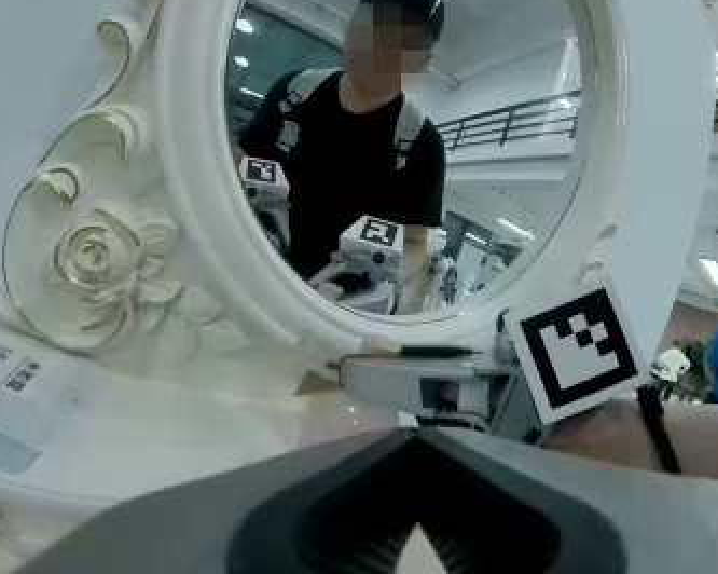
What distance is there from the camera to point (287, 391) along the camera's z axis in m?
0.297

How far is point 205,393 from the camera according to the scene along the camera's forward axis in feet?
0.884

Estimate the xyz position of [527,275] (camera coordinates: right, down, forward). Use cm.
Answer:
(21.3, -1.3, 37.9)

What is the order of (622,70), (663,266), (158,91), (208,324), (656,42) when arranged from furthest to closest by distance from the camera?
(663,266)
(656,42)
(622,70)
(208,324)
(158,91)

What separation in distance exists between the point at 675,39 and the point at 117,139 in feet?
3.149

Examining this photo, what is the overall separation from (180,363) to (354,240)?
0.193m

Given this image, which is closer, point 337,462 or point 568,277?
point 337,462

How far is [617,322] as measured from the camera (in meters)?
0.137

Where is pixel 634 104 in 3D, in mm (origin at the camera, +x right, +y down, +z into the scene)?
(431, -290, 360)

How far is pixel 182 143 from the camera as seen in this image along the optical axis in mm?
209

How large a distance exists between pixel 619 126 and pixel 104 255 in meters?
0.597

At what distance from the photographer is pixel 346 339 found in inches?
11.55

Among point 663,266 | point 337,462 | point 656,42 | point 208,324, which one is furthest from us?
point 663,266

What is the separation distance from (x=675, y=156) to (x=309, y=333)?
799mm

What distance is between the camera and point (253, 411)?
0.280 meters

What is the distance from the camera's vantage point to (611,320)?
0.454 feet

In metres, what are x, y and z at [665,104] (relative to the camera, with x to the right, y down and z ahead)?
(0.577, -0.349, 0.405)

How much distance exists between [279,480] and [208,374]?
22.6 centimetres

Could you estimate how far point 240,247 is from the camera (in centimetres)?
24.2

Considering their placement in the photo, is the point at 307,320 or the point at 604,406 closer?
the point at 604,406

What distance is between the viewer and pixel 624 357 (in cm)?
13.3

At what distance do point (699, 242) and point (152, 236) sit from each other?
184.38 inches

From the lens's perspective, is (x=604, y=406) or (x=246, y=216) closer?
(x=604, y=406)
